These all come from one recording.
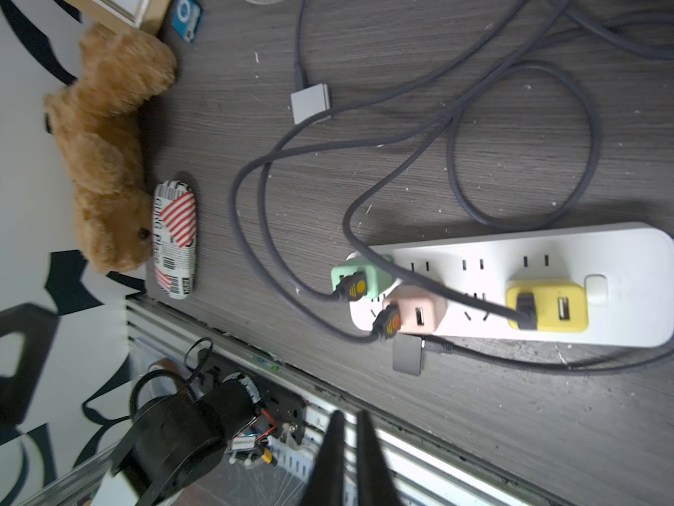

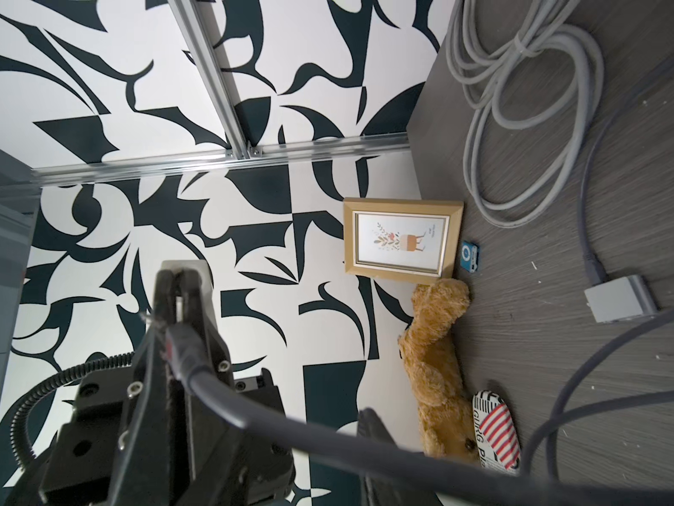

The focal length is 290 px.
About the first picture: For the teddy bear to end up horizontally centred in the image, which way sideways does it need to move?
Right.
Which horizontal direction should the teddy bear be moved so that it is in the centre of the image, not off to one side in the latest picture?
Left.
